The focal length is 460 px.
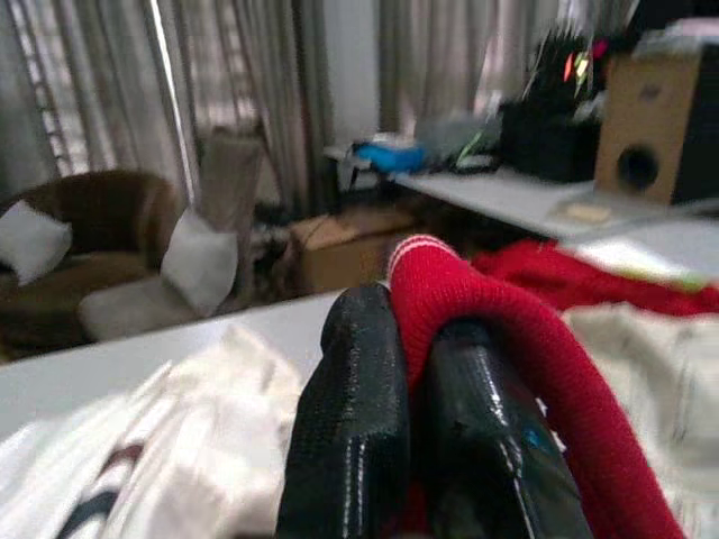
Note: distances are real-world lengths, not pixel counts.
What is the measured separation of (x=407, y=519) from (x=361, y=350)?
2.4 cm

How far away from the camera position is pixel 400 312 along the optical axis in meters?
0.073

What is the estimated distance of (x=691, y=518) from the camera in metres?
0.322

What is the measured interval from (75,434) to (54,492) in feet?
0.201

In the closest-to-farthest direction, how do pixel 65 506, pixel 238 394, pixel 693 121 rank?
1. pixel 65 506
2. pixel 238 394
3. pixel 693 121

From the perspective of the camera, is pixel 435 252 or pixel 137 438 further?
pixel 137 438

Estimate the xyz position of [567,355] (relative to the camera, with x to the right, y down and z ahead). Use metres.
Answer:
(0.032, 0.013, 0.071)

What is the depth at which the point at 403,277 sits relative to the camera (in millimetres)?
80

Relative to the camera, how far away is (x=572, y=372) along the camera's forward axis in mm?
71

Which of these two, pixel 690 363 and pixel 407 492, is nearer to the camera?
pixel 407 492

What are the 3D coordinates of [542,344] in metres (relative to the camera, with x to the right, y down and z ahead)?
(0.028, 0.011, 0.071)

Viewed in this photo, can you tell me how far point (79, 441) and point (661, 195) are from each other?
115.4cm

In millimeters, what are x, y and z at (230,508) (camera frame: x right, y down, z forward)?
(-74, 133, 258)

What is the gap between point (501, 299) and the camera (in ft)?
0.230

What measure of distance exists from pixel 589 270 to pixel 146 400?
593 mm

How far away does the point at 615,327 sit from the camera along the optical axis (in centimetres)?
45.9

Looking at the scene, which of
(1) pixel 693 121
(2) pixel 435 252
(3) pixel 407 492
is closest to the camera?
(3) pixel 407 492

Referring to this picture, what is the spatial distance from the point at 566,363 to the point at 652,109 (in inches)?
45.56

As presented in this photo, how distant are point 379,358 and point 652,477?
0.047 meters

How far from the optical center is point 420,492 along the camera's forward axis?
0.065 m

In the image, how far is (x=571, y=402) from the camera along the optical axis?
0.071 metres

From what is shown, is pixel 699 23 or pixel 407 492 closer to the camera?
pixel 407 492

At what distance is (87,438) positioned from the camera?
308 millimetres
